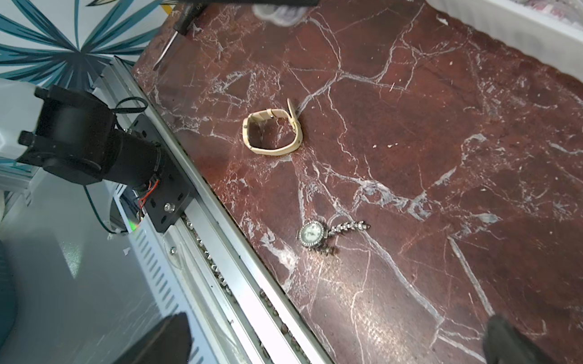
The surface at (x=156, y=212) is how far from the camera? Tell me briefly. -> Looks like 434 mm.
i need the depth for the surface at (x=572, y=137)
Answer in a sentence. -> I'd say 203 mm.
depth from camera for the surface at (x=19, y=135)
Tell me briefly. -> Estimated at 328 mm.
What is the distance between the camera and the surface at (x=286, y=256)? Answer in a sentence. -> I'd estimate 321 mm.
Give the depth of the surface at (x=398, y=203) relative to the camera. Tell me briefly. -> Roughly 268 mm from the viewpoint.
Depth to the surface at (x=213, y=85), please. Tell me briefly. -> Around 455 mm.
